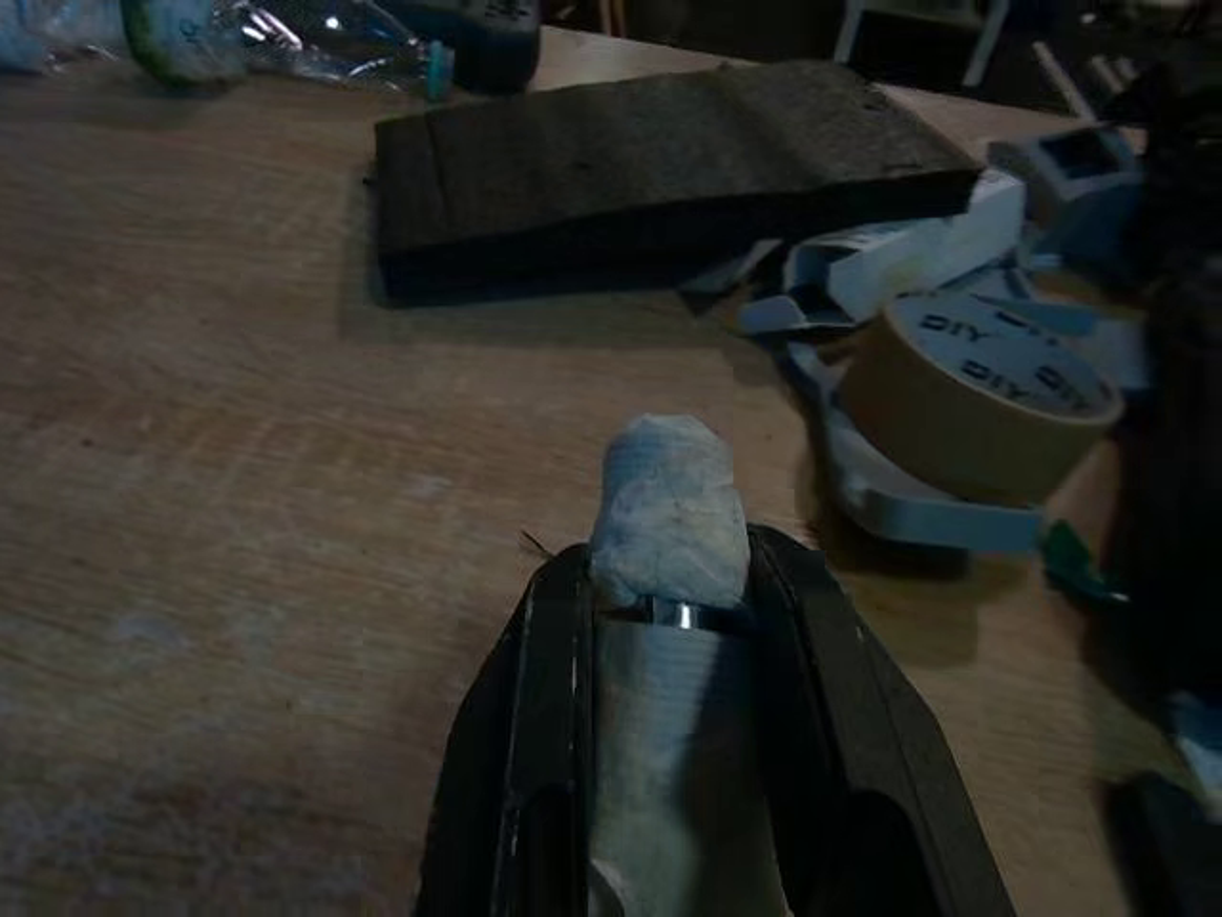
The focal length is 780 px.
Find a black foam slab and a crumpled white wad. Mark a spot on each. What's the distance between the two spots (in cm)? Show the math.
Black foam slab: at (650, 170), depth ~ 29.2 cm
Crumpled white wad: at (667, 512), depth ~ 9.9 cm
Offset in the image plane ~ 11.3 cm
Depth offset = 29.2 - 9.9 = 19.3 cm
Total distance = sqrt(offset in the image plane**2 + depth offset**2) = sqrt(11.3**2 + 19.3**2) = 22.4 cm
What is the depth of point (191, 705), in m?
0.164
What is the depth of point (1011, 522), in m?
0.190
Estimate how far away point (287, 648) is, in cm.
17.6
